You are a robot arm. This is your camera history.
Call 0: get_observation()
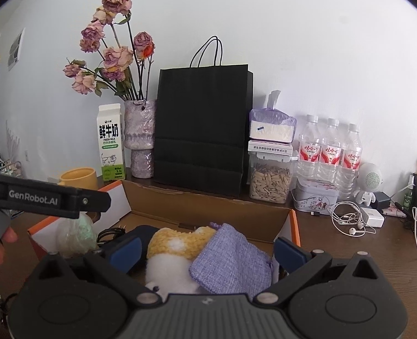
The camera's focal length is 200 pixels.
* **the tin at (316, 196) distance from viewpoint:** 419 millimeters
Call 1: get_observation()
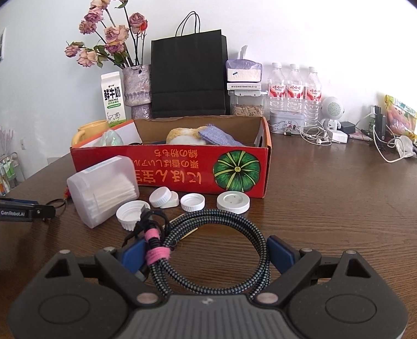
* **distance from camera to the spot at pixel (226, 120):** 445 millimeters
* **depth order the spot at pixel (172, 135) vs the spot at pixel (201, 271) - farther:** the spot at pixel (172, 135)
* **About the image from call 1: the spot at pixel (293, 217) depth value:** 221 millimeters
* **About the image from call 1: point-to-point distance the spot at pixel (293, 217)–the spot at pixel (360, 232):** 89 millimeters
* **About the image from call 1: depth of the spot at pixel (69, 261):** 65 millimeters
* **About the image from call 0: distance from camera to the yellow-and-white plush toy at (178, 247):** 209 millimeters
